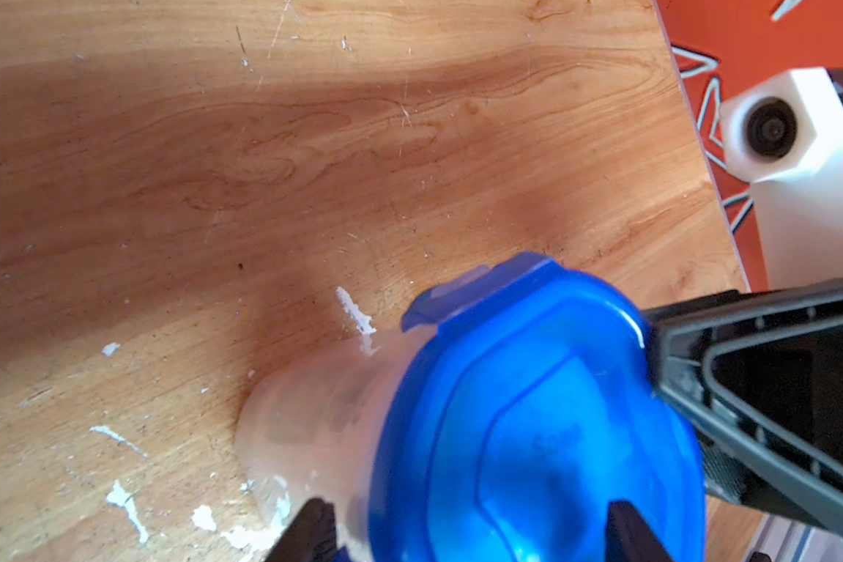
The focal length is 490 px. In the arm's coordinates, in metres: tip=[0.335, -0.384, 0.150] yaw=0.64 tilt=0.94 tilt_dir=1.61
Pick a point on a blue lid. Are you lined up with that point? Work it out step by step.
Blue lid: pixel (531, 431)
Where the gripper would land if lowered vertically: (478, 526)
Gap right in the picture ≈ 0.005 m
Gap up in the picture ≈ 0.016 m
Picture right, in the arm's axes = (cos(yaw), sin(yaw)) = (cos(0.64), sin(0.64)) = (0.802, 0.597)
Picture up, in the arm's axes = (-sin(yaw), cos(yaw)) = (-0.597, 0.802)
Move = gap right × picture right + gap up × picture up = 0.005 × (0.802, 0.597) + 0.016 × (-0.597, 0.802) = (-0.006, 0.016) m
New position = tip + move = (0.335, -0.384) + (-0.006, 0.016) = (0.329, -0.368) m
Distance to move = √((-0.006)² + 0.016²) = 0.017 m
Lined up (within 0.02 m)? 0.017 < 0.02, so yes
